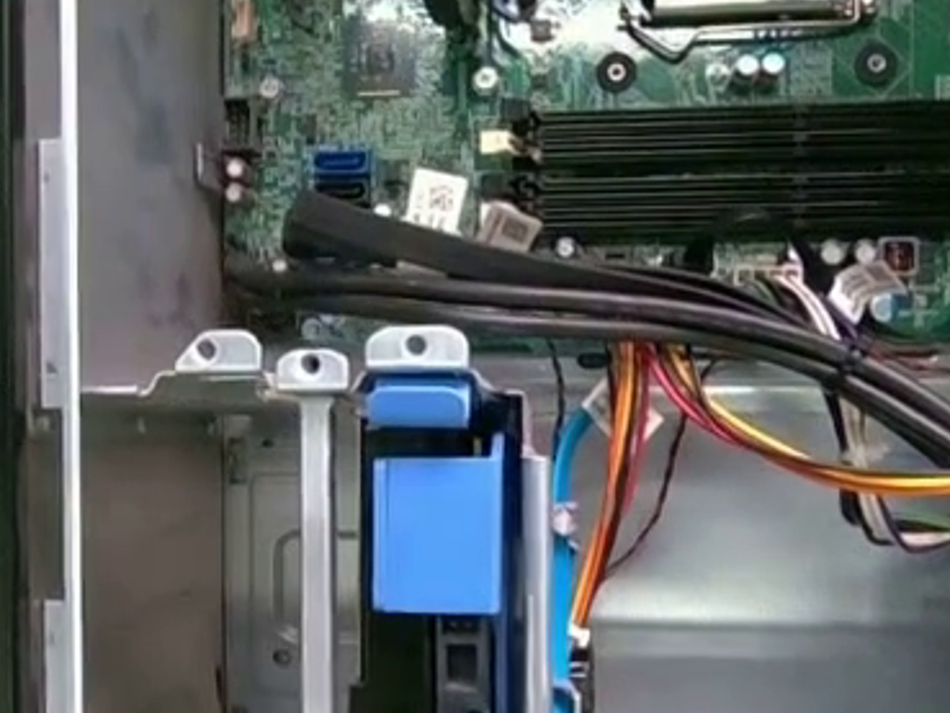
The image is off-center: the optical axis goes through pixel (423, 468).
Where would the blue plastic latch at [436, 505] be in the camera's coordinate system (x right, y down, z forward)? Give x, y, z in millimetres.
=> (2, 6, 174)
